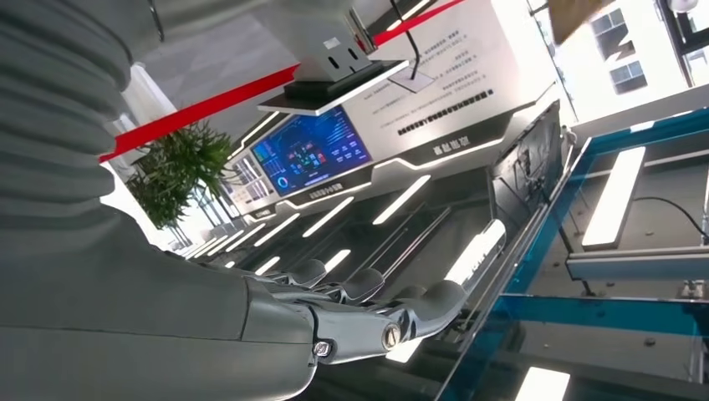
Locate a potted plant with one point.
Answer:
(176,180)

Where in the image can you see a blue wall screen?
(313, 151)

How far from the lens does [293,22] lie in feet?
4.12
